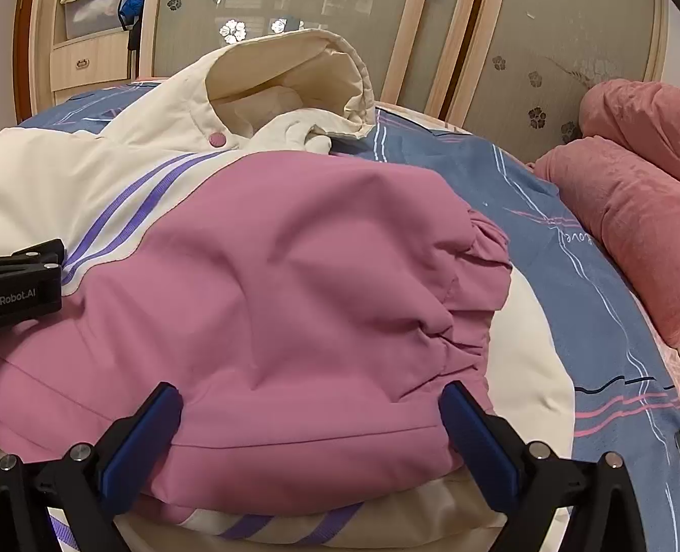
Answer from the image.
### quick q: point (x=382, y=337) under 8 cm from the cam?
nope

### So how far away from us is the blue bedsheet @ (x=569, y=249) in this picture, in cm? Answer 'N/A' if you can't see it.
40.2 cm

### Where in the image do you see the jacket, and how far from the camera (in cm)? Answer 'N/A' if you can't see it.
(x=265, y=291), 11.5 cm

### Order point (x=361, y=52) and point (x=339, y=101) by distance to the camera: which is closest?
point (x=339, y=101)

